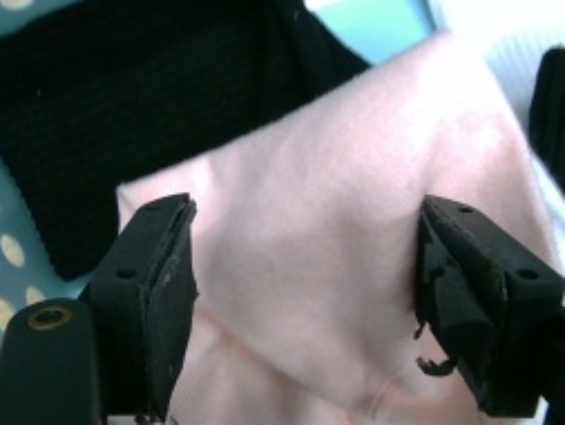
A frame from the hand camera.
Prompt: camera to the spot at pixel (x=21, y=34) longer than camera to the spot at pixel (x=492, y=189)? Return JSON.
Response: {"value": true}

Prompt: Could you estimate how far the spot at pixel (x=199, y=52) is from the camera? I need it in cm. Return JSON.
Response: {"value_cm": 13.8}

Prompt: Estimate, in the real 3D scene, the distance from the spot at pixel (x=329, y=19) to the spot at pixel (x=331, y=376). I need it in cm. Return JSON.
Response: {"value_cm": 10.5}

Prompt: Depth estimate for the spot at pixel (x=331, y=376), please. I need it in cm. Return JSON.
Response: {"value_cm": 10.4}

Prompt: What is the depth value of the spot at pixel (x=251, y=110)? I need it in cm. Return JSON.
Response: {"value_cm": 13.8}

Prompt: Estimate, in the real 3D scene, the distance from the spot at pixel (x=492, y=189) to the spot at pixel (x=251, y=110). I need it in cm. Return JSON.
Response: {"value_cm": 6.8}

Prompt: Estimate how far the spot at pixel (x=199, y=52) lies from the spot at pixel (x=208, y=135) in the physical scene. I need it in cm. Return JSON.
Response: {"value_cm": 2.4}

Prompt: Quick one: depth of the spot at pixel (x=329, y=19)? I need it in cm. Return JSON.
Response: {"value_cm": 14.9}

